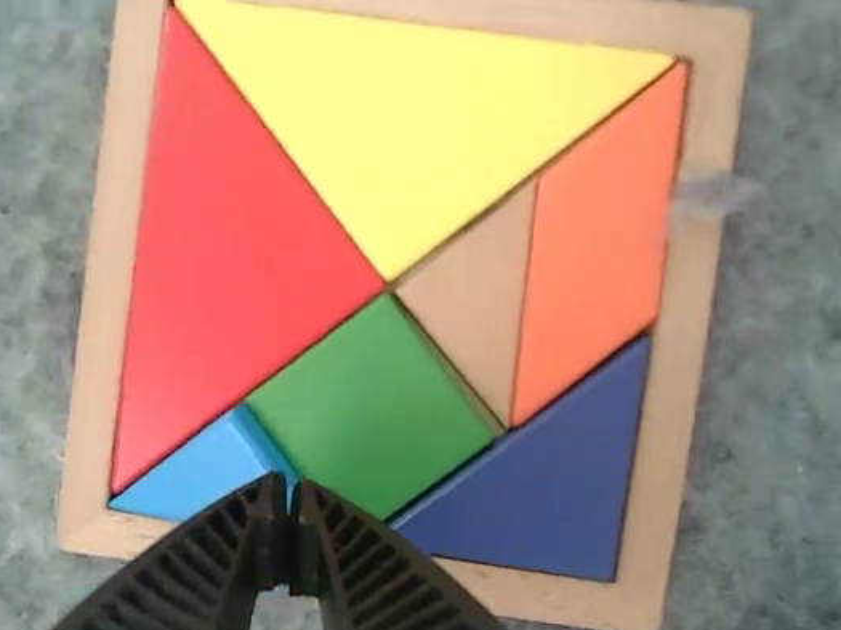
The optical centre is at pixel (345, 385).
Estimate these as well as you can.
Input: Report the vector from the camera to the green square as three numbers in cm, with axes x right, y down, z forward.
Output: (0.6, 0.4, 15.2)
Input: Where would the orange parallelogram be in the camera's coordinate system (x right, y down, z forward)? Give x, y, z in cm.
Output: (5.3, -2.6, 14.9)
